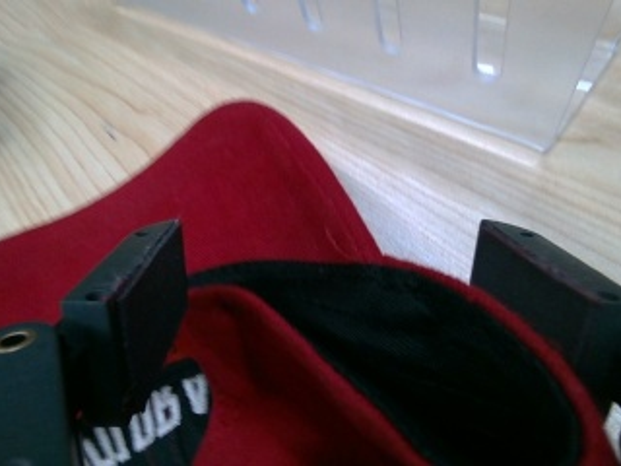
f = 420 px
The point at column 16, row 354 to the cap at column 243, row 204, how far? roughly 12.4 cm
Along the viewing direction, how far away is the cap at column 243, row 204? roughly 17.8 cm
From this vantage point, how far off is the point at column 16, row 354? roughly 5.9 cm
